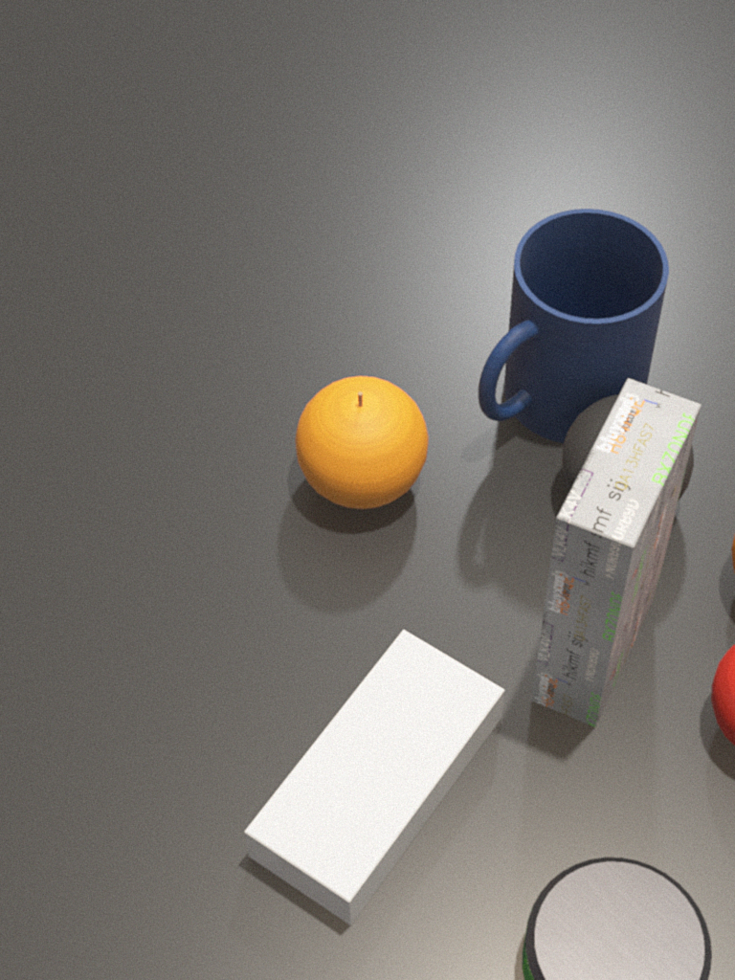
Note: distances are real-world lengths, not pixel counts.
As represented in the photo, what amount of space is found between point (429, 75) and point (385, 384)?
0.326 m

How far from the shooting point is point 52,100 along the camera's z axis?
1135 millimetres

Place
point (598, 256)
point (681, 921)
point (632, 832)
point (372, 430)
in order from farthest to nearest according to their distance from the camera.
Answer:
1. point (598, 256)
2. point (372, 430)
3. point (632, 832)
4. point (681, 921)

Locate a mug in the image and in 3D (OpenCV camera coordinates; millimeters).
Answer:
[567, 348], at (108, -76, 895)

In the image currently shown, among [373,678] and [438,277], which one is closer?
[373,678]

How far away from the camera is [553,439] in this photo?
96.3 centimetres

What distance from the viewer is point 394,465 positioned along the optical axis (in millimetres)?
894

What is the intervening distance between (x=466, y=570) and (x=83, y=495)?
0.729 feet

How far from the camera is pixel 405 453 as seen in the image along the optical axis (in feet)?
2.941

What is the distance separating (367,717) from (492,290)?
32.0 cm

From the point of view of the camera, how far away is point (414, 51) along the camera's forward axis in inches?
45.57

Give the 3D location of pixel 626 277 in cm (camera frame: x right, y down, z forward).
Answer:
(14.7, -12.1, 94.8)

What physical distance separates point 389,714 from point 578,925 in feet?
0.458

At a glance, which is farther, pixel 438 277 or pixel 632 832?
pixel 438 277

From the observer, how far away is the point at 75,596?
2.983 feet

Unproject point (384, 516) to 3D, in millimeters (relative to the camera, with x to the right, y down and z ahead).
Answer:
(9, 15, 936)

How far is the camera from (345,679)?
87.8 cm

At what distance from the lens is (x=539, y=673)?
842 mm
